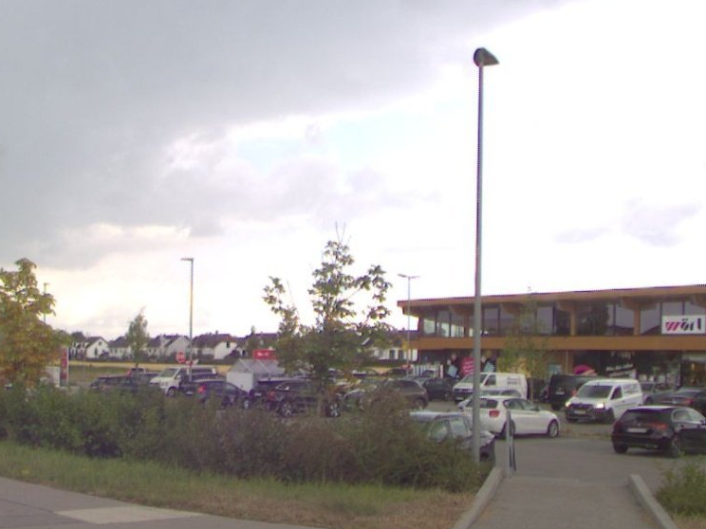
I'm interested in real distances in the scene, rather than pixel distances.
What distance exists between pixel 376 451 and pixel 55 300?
1714 cm

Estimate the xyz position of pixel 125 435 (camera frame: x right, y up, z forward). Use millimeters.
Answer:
(-4510, -3257, 17907)

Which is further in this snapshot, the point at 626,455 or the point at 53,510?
the point at 626,455

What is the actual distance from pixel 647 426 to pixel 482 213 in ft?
39.3

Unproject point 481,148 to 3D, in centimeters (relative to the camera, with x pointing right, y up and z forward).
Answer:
(239, 210, 1874)

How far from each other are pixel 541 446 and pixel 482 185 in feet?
46.7

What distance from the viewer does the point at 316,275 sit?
15.5m

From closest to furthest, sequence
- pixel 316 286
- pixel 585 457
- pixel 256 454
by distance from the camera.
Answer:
pixel 256 454 < pixel 316 286 < pixel 585 457

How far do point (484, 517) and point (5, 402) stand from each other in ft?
47.2

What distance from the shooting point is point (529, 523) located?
9.30m

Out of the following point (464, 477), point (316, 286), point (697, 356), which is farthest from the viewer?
point (697, 356)

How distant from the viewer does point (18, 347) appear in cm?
2439

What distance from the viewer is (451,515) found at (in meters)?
9.15

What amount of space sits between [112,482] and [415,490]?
3516 mm

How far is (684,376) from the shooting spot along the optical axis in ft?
252

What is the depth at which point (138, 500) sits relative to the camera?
935 centimetres

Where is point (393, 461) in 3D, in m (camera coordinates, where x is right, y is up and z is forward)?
(0.49, -2.40, 11.90)

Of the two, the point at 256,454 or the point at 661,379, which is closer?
the point at 256,454

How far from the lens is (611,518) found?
995 cm

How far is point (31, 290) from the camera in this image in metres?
25.5

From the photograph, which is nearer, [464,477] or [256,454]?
[464,477]

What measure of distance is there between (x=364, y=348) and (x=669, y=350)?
5660cm

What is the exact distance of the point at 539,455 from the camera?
27864mm
